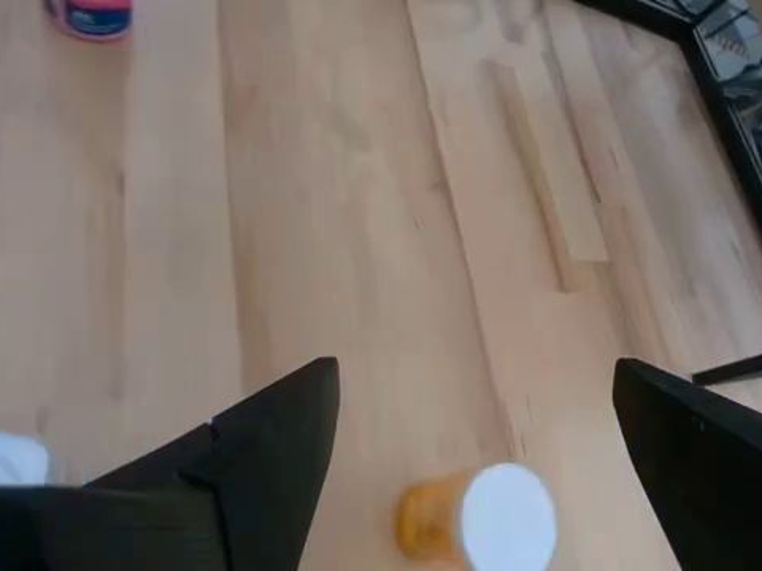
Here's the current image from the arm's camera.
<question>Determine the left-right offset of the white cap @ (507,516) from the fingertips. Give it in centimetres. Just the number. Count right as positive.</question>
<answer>1.6</answer>
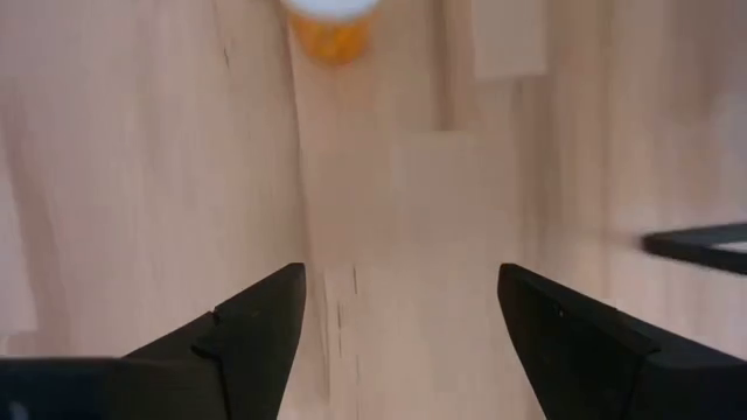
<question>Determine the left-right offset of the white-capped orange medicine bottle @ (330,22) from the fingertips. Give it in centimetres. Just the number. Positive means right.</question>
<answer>-2.6</answer>
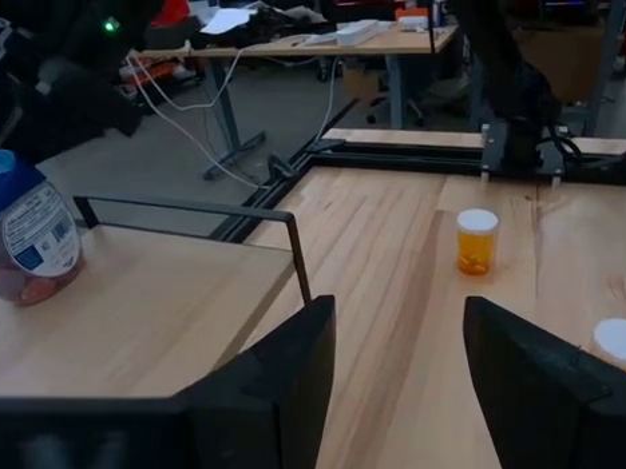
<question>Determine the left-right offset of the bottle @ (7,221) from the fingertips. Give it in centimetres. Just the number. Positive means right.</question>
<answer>-22.8</answer>
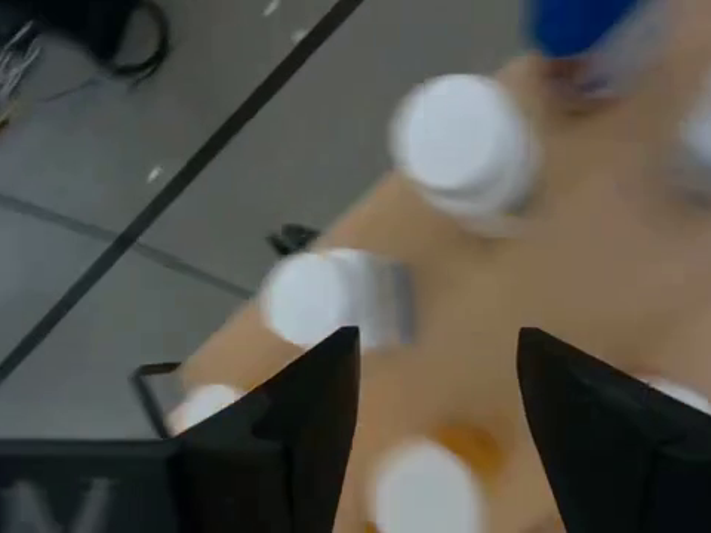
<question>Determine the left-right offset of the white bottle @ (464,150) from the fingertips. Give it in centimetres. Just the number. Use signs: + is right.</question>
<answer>1.1</answer>
